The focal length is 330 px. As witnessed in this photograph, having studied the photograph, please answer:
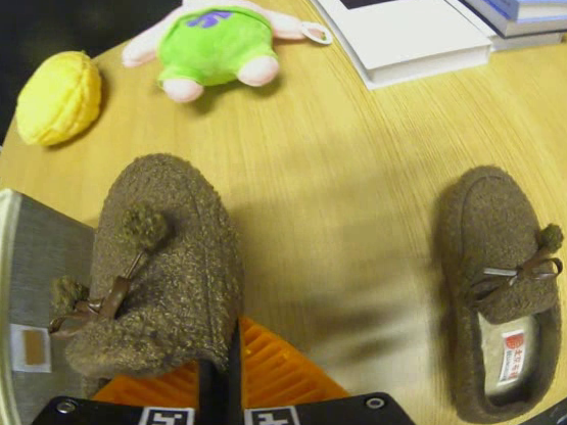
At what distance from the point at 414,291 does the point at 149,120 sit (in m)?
0.400

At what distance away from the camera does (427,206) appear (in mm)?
286

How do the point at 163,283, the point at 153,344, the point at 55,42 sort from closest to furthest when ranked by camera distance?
the point at 153,344
the point at 163,283
the point at 55,42

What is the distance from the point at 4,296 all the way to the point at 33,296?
0.025m

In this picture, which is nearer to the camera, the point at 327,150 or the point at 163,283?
the point at 163,283

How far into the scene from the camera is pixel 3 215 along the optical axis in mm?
173

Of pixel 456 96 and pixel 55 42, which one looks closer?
pixel 456 96

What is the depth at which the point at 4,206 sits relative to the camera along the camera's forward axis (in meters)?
0.176

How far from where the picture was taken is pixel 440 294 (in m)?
0.255

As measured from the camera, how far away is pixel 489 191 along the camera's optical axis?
216 millimetres

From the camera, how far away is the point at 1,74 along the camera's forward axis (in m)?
0.567

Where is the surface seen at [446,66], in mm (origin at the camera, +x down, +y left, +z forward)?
(-180, -196, 318)

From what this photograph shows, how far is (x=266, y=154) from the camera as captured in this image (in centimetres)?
34.9

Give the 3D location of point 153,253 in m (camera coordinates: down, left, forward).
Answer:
(0.020, 0.052, 0.128)

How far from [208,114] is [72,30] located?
504 mm

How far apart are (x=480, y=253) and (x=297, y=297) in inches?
6.20

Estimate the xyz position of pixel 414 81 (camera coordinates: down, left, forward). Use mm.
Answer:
(-162, -154, 331)

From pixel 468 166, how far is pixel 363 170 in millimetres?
107

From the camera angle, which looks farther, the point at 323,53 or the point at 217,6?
the point at 323,53

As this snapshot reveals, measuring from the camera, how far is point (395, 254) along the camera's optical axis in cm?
28.0

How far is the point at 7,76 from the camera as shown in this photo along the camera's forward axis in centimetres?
58.3

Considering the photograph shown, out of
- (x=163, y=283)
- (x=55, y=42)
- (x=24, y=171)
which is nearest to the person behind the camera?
(x=163, y=283)

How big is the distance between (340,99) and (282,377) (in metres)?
0.330
